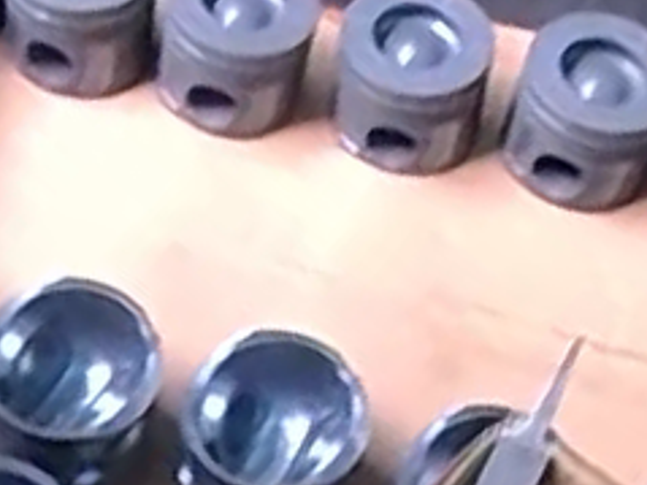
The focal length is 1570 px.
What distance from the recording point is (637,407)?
836 mm

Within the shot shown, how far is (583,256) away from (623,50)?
0.116 m

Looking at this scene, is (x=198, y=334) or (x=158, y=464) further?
(x=198, y=334)

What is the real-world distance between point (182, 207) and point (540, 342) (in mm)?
209

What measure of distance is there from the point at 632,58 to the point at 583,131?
61 mm

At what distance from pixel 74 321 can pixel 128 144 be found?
0.170 m

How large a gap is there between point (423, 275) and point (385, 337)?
0.149ft

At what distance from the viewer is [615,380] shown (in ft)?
2.745

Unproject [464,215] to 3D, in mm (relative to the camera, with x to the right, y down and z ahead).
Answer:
(78, -15, 878)

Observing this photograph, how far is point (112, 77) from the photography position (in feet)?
2.860

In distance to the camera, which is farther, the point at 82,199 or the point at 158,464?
the point at 82,199

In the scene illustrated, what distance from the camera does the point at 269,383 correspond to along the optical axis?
0.754 meters

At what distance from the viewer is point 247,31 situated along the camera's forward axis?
862 millimetres

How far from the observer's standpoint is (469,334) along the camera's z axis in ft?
2.744

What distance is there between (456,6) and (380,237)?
13.5cm

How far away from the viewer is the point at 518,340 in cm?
83.2

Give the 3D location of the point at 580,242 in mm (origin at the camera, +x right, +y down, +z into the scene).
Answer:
(142, 0, 877)

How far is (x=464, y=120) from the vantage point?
2.830 ft

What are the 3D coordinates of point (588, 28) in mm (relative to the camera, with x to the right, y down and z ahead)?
(144, -116, 853)

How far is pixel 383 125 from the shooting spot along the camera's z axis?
2.837 ft
